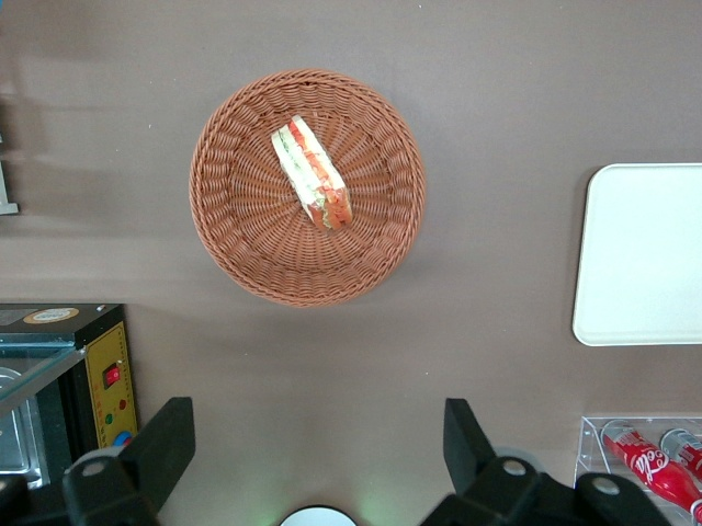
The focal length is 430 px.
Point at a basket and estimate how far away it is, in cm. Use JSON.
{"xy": [219, 219], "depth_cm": 55.7}
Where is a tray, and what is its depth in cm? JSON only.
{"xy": [647, 252], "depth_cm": 60.6}
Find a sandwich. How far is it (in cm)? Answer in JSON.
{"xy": [313, 174], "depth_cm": 47.3}
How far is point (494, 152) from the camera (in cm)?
57.4
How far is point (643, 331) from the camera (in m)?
0.633
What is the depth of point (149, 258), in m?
0.600
